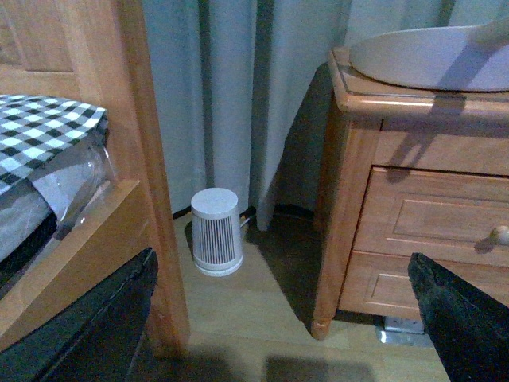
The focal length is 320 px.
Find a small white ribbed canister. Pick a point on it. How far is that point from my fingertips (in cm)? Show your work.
Where the fingertips would meet: pixel (282, 262), depth: about 10.2 cm
Small white ribbed canister: pixel (217, 232), depth: about 76.9 cm
Forward = object depth - fingertip depth = 76.9 - 10.2 = 66.7 cm
Right of the fingertips: about -9.8 cm
Down from the fingertips: about 6.9 cm
Straight-line distance = sqrt(forward^2 + right^2 + down^2) = sqrt(66.7^2 + (-9.8)^2 + 6.9^2) = 67.8 cm
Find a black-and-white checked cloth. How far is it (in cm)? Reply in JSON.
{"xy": [40, 136], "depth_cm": 27.3}
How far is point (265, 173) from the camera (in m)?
0.855
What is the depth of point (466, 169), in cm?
39.3
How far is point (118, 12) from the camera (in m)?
0.300
